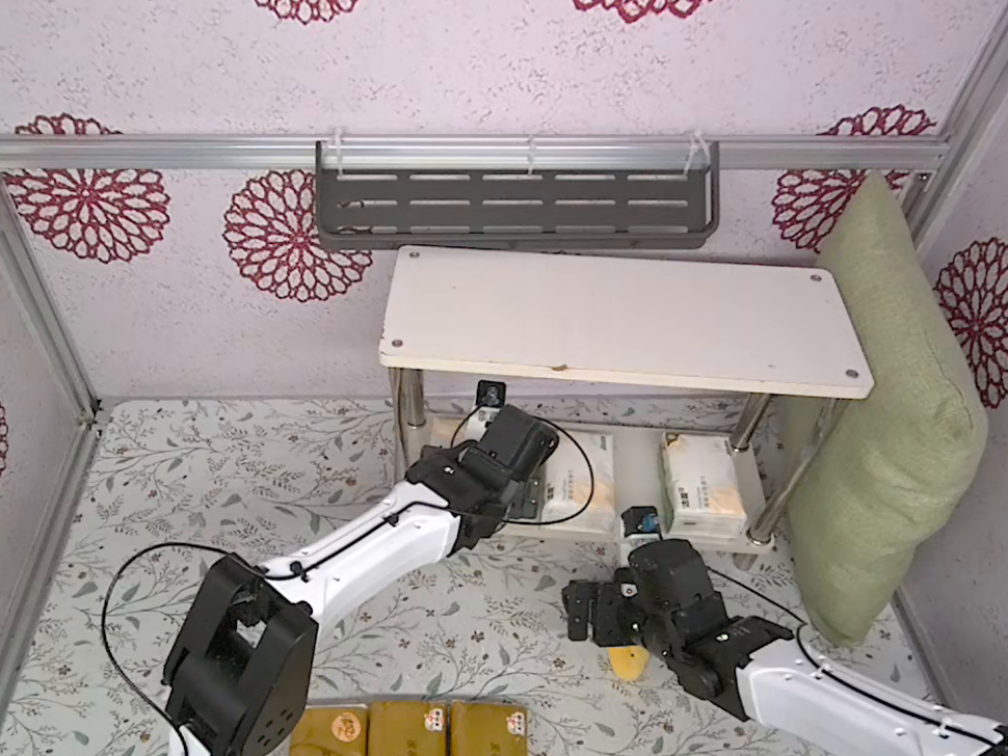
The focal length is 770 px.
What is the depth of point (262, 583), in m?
0.55
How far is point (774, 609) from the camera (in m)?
0.75
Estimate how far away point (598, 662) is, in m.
0.96
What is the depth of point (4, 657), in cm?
100.5
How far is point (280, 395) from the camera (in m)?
1.26
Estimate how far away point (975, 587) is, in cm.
94.5
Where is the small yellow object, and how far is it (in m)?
(629, 664), 0.929 m
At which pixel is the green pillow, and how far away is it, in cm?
(880, 469), 77.5 cm
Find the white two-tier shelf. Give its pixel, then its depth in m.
(704, 325), 0.838 m
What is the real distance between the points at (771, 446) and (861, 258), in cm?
38.1
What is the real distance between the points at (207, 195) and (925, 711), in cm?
94.8
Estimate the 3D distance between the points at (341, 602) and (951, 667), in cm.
86.6
